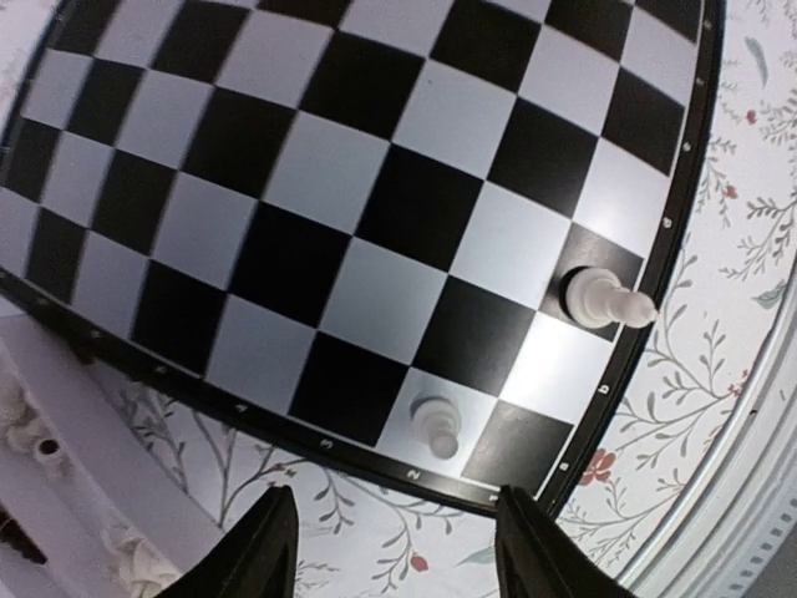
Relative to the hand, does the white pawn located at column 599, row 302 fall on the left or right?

right

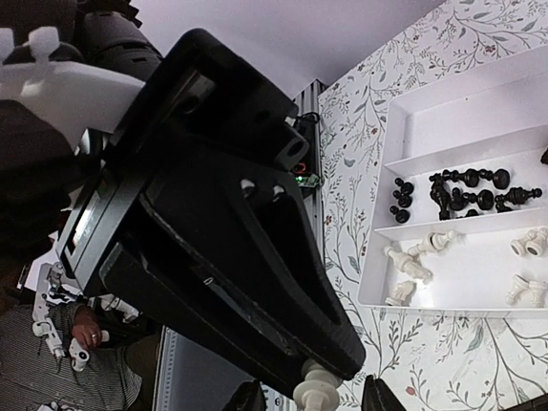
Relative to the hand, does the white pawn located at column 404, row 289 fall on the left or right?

right

